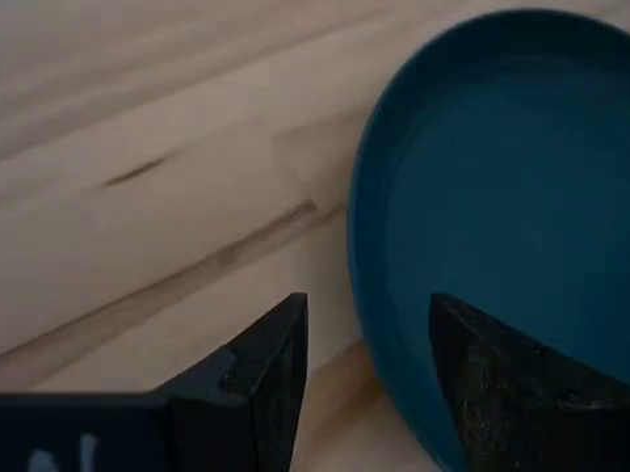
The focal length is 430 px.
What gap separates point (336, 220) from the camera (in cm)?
16.0

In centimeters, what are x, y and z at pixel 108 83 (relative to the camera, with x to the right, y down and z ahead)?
(-7.3, -5.4, 15.3)

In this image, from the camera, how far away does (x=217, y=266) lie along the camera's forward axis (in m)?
0.147

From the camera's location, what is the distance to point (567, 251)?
17.3cm

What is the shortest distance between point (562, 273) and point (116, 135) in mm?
179

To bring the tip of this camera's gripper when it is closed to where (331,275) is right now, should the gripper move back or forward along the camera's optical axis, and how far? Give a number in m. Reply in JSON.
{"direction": "forward", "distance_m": 0.047}

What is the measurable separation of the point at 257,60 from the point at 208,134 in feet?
0.122

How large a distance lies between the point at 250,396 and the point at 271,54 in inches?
5.75

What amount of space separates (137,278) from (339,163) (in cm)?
8.3

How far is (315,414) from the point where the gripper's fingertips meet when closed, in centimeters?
5.6

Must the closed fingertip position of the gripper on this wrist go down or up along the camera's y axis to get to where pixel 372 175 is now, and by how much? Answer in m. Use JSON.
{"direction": "up", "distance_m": 0.042}

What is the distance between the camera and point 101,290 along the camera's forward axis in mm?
138

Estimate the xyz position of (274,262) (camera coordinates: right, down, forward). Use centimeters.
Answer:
(-1.4, 1.0, 15.2)

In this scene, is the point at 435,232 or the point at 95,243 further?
the point at 435,232

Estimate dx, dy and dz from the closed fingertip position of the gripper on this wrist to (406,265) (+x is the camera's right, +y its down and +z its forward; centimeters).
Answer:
(1.8, -0.9, 4.7)

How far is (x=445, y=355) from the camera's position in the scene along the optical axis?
0.091m

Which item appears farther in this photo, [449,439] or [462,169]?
[462,169]

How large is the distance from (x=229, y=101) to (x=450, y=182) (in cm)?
9.1

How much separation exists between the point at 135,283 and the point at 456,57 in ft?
0.477

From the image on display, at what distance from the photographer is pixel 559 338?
0.536 ft

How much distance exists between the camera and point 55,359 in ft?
0.430

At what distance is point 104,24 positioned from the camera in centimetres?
15.7

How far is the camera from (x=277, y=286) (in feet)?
0.493

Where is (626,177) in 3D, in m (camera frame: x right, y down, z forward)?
(0.141, -0.026, 0.184)

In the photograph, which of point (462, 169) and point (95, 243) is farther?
point (462, 169)
